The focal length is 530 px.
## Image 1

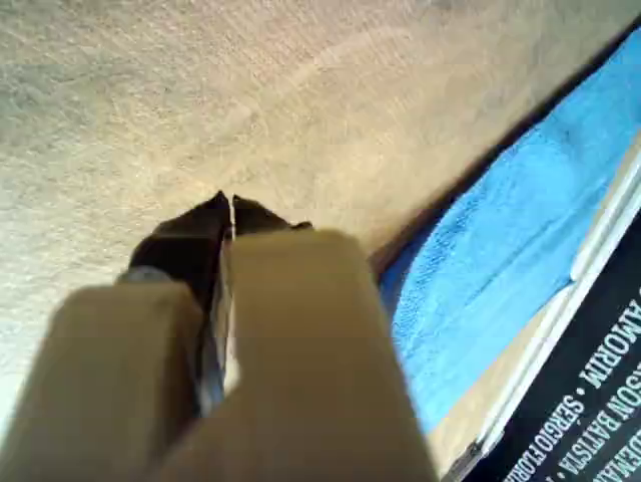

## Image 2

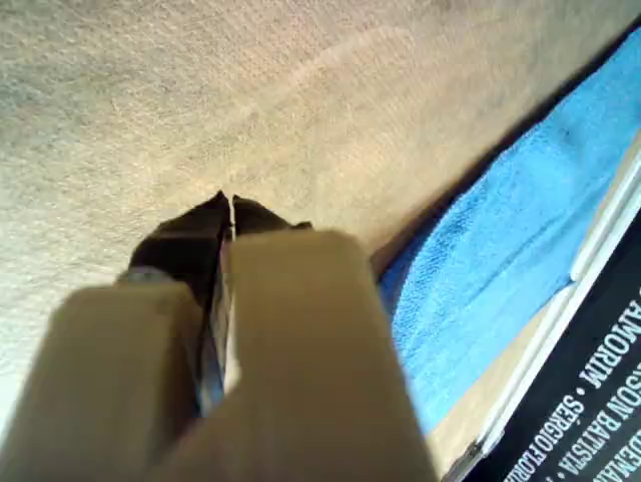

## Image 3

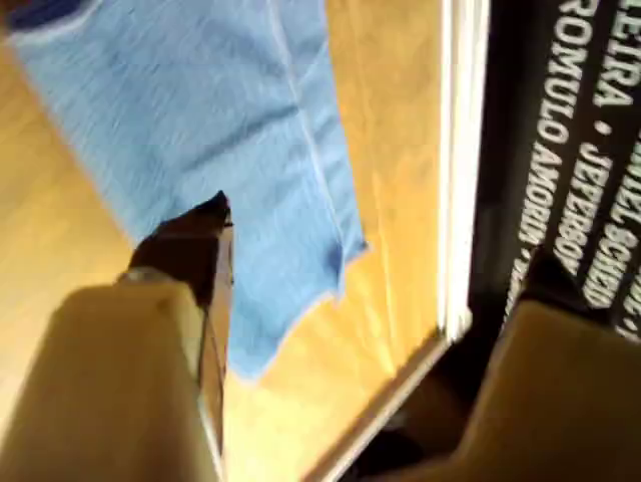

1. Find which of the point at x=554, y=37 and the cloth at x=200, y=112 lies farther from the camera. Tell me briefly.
The point at x=554, y=37 lies farther out.
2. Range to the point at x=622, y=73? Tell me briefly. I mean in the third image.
About 42.4 cm from the camera.
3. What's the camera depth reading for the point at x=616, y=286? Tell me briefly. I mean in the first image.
Maybe 60.5 cm.
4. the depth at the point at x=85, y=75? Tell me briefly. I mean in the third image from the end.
It's about 7.6 cm away.
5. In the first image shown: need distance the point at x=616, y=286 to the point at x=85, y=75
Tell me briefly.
Close to 66.5 cm.
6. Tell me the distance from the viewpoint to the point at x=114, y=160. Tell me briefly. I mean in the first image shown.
Looks like 8.6 cm.
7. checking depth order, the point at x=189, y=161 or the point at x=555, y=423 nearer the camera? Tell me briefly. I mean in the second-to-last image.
The point at x=189, y=161.
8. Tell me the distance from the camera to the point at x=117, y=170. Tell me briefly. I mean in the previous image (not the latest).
It's 8.8 cm away.
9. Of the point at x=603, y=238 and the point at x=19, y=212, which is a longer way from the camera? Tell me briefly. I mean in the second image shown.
The point at x=603, y=238 is the farther one.
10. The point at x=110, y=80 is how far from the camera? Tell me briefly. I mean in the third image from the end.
About 7.9 cm from the camera.
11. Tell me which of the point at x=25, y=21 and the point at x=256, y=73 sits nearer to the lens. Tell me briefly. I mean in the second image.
Should be the point at x=25, y=21.
